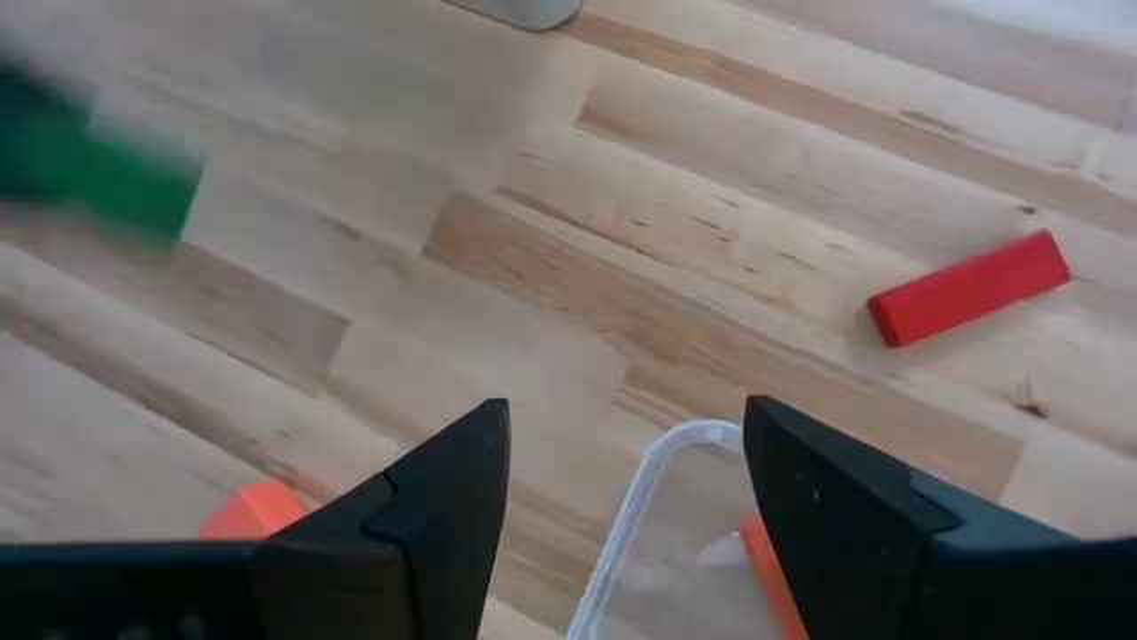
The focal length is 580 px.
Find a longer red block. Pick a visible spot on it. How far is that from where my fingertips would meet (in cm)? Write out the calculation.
Where the fingertips would meet: at (636, 419), depth ≈ 10.9 cm
Longer red block: at (997, 278), depth ≈ 24.6 cm
Ahead = object depth − fingertip depth = 24.6 − 10.9 = 13.7 cm
Right of the fingertips ≈ 16.9 cm
Down from the fingertips ≈ -3.7 cm
Distance = √(ahead² + right² + down²) = √(13.7² + 16.9² + (-3.7)²) = 22.1 cm
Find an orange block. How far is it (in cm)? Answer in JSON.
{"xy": [262, 507], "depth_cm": 26.0}
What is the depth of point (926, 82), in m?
0.275
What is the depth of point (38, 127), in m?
0.330
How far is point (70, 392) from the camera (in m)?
0.308
